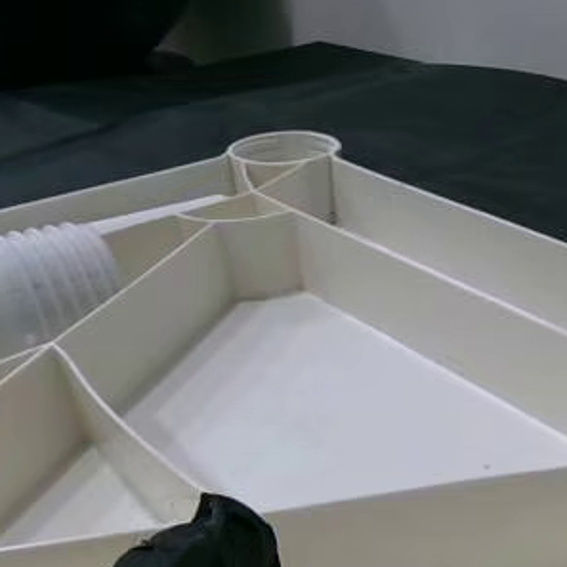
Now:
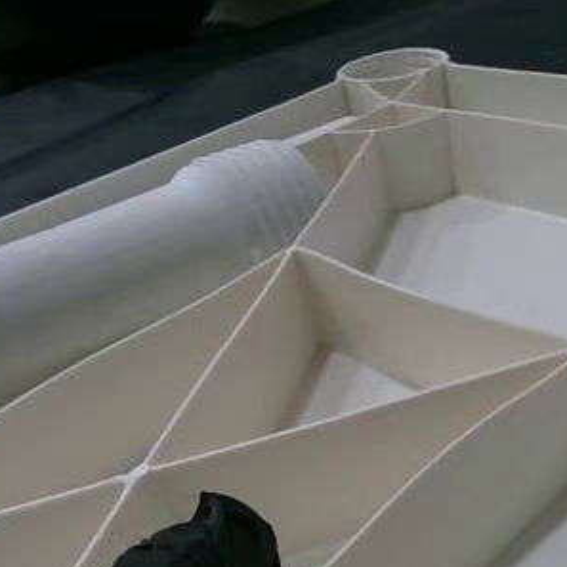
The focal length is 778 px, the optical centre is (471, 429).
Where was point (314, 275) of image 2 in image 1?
[67, 375]
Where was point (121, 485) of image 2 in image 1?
out of view
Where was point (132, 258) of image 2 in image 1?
out of view
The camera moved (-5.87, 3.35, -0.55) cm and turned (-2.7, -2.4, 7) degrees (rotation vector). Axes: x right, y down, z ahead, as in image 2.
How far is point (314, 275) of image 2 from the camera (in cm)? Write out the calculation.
In image 1: (67, 375)
Lens distortion: small
With the camera's turn undone = (67, 375) rotated by (2.7, 2.4, -7) degrees = (101, 387)
Parallax in x = 101 - 314 = -213 px
Pixels from centre = 101 - 471 = -370 px
Depth = (focal length * move right - pixels from centre * move ahead) / parallax = (778 * (-5.87) - (-370) * (-0.55)) / (-213) = (-4566.86 - 203.5) / (-213) = -4770.36 / (-213) = 22.4 cm
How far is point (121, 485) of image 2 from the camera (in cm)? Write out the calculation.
In image 1: out of view, so can't triangulate
Estimated depth ~ 15.6 cm
